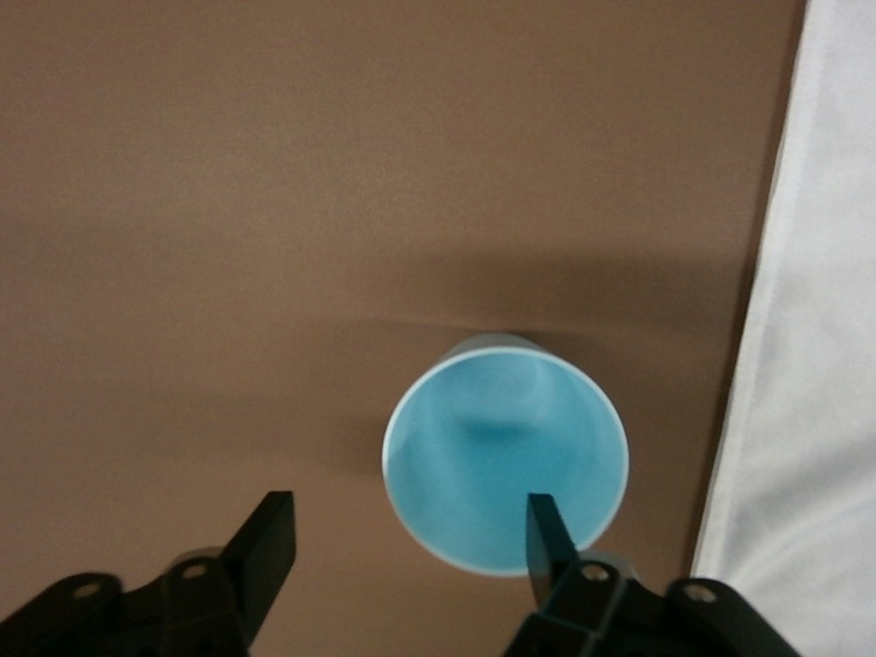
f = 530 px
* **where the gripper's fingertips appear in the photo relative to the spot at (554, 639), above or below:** above
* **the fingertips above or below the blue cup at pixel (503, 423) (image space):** below
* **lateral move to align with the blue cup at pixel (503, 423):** 3.8 centimetres right
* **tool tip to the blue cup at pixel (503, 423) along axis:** 8.4 centimetres
